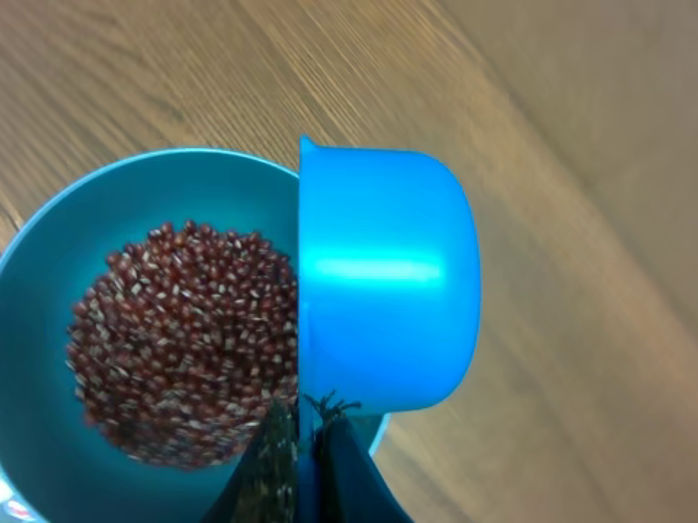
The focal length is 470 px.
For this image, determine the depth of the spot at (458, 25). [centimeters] Roughly 41.9 cm.
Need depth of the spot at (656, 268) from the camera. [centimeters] Approximately 41.3 cm.
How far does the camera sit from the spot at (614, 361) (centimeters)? Maybe 38.0 cm.
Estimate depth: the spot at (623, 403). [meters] The depth is 0.372 m.
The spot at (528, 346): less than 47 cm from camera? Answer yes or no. yes
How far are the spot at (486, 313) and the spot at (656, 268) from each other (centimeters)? Roughly 17.3 cm in a straight line.
